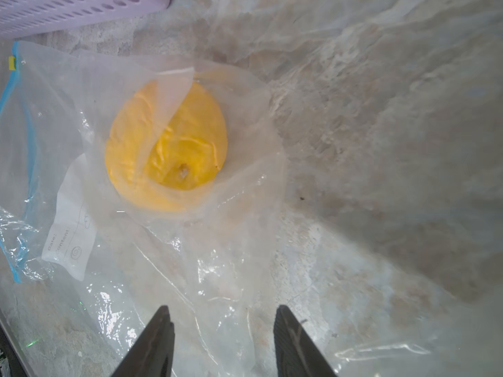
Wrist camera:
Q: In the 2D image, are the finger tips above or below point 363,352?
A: Above
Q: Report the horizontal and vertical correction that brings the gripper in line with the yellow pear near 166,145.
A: Left 34mm, up 46mm
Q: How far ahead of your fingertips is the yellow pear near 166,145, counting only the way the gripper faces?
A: 69mm
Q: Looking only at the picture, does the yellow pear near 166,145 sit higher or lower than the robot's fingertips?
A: Higher
